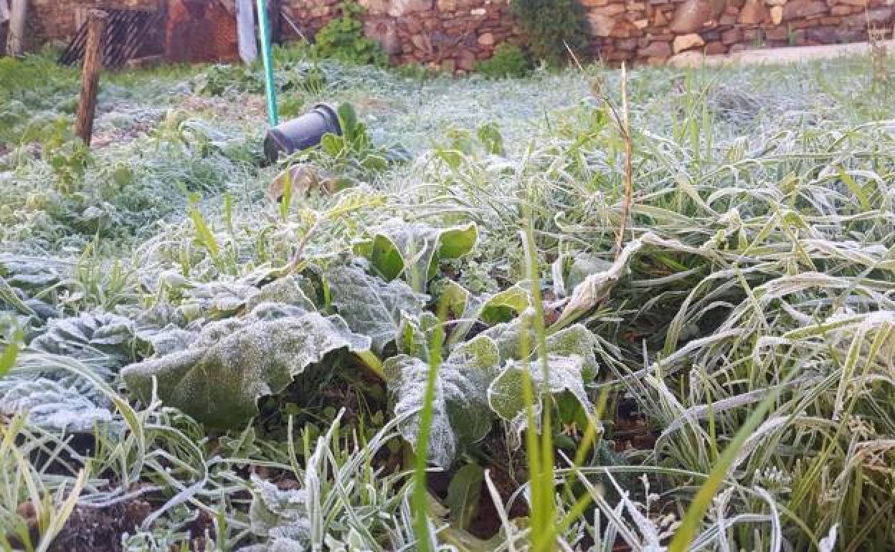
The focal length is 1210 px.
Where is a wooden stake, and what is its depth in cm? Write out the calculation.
Position in the image: (90, 74)
Edge pixels: (85, 143), (97, 10)
Size in pixels = sqrt((97 - 85)^2 + (143 - 10)^2) = 134 px
Real size: about 52.0 cm
Depth = focal length * real size / size in pixels = 1210 * 52.0 / 134 = 469.6 cm
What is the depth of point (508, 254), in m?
2.547
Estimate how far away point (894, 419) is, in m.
1.876
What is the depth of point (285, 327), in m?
1.907
